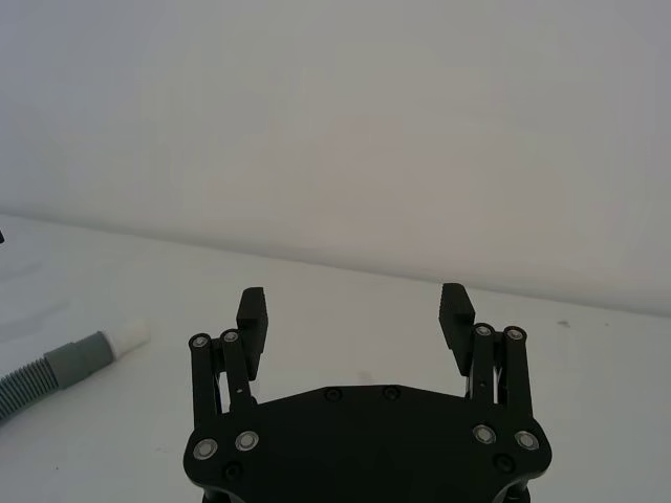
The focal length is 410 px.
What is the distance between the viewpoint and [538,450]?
10.0 centimetres

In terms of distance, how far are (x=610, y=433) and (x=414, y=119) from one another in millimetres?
291

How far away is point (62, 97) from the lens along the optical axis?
44.3cm

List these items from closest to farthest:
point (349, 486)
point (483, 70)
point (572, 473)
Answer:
1. point (349, 486)
2. point (572, 473)
3. point (483, 70)

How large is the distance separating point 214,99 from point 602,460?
44.2 cm

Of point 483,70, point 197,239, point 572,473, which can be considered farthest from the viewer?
point 197,239

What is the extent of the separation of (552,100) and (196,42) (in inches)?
12.81

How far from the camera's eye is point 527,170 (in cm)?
37.7

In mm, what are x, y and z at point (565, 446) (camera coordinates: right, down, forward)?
(156, 134, 279)

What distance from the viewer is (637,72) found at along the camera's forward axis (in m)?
0.325

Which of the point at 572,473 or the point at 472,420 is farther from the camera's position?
the point at 572,473

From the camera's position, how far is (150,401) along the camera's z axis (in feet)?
0.972

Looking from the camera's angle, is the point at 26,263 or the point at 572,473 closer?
the point at 572,473

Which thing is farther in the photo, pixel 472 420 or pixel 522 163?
pixel 522 163

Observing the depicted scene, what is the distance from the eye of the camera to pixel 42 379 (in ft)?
0.928

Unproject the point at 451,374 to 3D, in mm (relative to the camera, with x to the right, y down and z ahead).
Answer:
(93, 100, 334)

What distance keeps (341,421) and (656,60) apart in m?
0.379

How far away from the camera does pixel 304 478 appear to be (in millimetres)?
92

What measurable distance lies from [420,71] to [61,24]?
355 millimetres

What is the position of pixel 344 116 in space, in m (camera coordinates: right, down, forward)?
(0.006, -0.127, 0.388)

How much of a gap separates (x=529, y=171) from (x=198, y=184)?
348mm

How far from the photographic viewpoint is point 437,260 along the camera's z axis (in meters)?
0.443

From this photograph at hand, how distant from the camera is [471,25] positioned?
33.0 centimetres
